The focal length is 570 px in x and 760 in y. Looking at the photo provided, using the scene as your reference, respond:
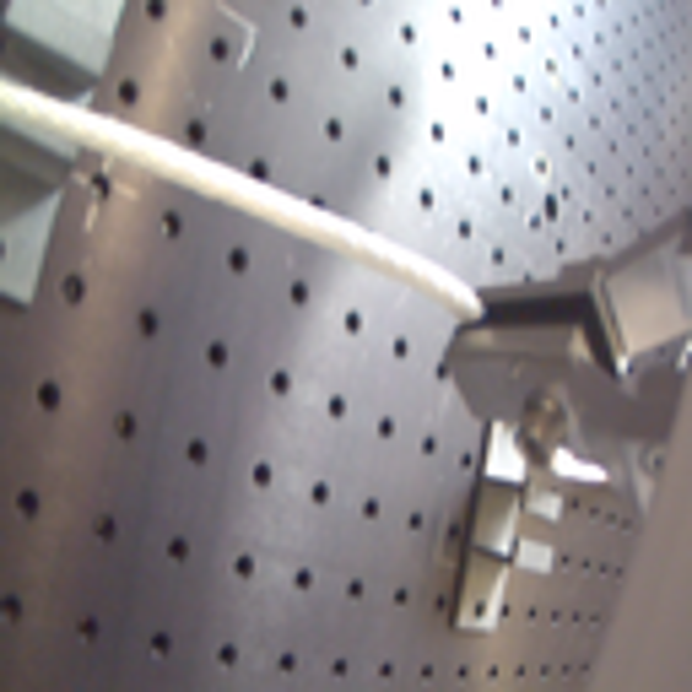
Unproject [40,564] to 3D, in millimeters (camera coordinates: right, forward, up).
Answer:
(-92, 147, -48)

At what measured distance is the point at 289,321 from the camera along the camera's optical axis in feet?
0.652

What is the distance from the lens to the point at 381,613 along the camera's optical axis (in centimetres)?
22.4

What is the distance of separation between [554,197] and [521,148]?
0.034 meters

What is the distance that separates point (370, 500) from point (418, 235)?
0.085 meters

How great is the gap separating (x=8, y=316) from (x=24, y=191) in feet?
0.089

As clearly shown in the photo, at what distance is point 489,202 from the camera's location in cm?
26.3

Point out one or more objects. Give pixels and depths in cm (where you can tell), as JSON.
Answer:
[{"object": "cable", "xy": [245, 202]}, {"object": "perforated breadboard", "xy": [245, 462], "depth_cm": 18.9}]

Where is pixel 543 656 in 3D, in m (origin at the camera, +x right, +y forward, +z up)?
(0.110, 0.296, -0.132)

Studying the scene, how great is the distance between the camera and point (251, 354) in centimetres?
19.0

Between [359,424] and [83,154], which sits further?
[359,424]

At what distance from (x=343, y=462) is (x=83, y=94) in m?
0.133

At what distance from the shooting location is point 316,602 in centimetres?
20.5

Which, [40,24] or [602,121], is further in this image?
[602,121]

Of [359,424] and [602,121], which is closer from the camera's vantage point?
[359,424]

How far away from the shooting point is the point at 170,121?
0.172 m

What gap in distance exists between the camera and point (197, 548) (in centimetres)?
17.8

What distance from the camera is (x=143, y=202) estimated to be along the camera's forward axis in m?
0.167
